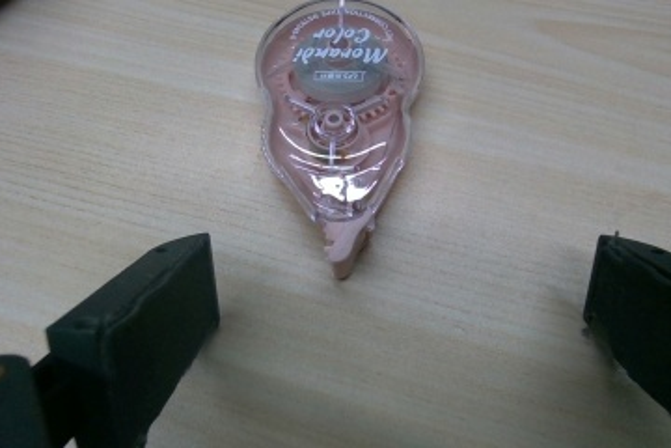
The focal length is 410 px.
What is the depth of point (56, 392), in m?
0.05
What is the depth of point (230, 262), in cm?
10.7
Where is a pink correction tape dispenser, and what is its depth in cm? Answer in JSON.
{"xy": [340, 58], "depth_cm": 11.7}
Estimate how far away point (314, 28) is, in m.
0.12
